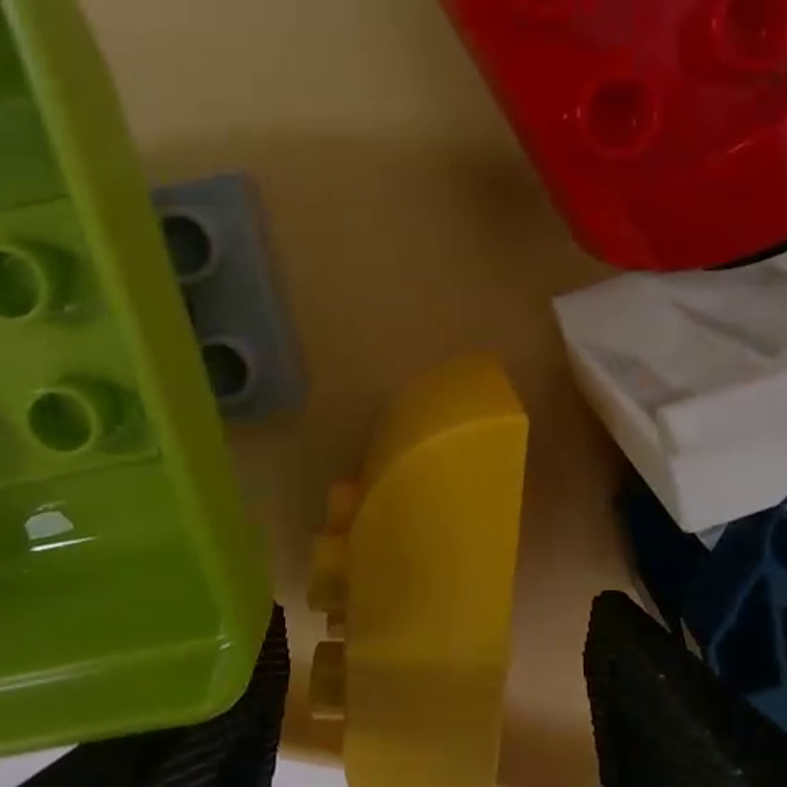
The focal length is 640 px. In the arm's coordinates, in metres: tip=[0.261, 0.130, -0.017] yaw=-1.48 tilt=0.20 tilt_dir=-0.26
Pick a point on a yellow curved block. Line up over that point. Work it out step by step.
Yellow curved block: at (441, 576)
Where the gripper would land: (440, 631)
Offset right in the picture ≈ -0.001 m
Offset up in the picture ≈ 0.016 m
Picture right, in the arm's axes = (cos(yaw), sin(yaw)) = (cos(-1.48), sin(-1.48)) = (0.091, -0.996)
Picture up, in the arm's axes = (-sin(yaw), cos(yaw)) = (0.996, 0.091)
Move = offset right * picture right + offset up * picture up = -0.001 * (0.091, -0.996) + 0.016 * (0.996, 0.091) = (0.016, 0.002) m
Target = tip + move = (0.261, 0.130) + (0.016, 0.002) = (0.277, 0.132) m
Distance to move = sqrt(0.016^2 + 0.002^2) = 0.016 m
Lined up to begin with (within 0.02 m)? 0.016 < 0.02, so yes
